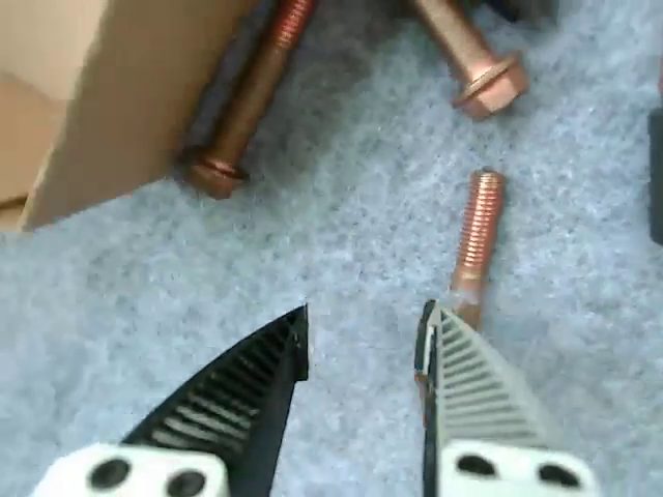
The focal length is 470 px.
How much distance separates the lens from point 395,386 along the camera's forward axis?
15.5cm

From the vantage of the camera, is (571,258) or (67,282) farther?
(67,282)

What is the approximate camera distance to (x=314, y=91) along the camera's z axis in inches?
4.98

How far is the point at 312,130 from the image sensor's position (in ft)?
0.428

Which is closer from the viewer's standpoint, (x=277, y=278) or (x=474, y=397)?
(x=474, y=397)

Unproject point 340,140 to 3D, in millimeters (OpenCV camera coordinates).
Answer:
(4, -28, 130)

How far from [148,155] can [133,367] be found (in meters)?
0.086

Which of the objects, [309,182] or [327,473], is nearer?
[309,182]

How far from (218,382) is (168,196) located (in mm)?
70

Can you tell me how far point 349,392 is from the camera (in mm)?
158

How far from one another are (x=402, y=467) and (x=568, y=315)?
0.255ft

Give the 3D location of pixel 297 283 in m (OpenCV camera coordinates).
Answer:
(-0.008, 0.013, 0.147)

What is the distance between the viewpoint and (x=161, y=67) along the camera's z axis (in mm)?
95

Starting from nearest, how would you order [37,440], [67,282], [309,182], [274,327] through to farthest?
[274,327], [309,182], [67,282], [37,440]

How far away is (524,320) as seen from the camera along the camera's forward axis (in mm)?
140

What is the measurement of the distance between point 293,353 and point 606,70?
0.103 m

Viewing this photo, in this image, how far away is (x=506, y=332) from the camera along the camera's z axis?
0.143 meters

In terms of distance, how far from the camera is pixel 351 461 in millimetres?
168

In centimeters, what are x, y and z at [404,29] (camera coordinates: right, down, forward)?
(2.0, -5.4, 11.9)

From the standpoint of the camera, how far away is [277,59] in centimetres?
11.9

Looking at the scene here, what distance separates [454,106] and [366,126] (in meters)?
0.023

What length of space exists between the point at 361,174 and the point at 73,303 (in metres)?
0.109

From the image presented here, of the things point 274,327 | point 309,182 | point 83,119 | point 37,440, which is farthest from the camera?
point 37,440
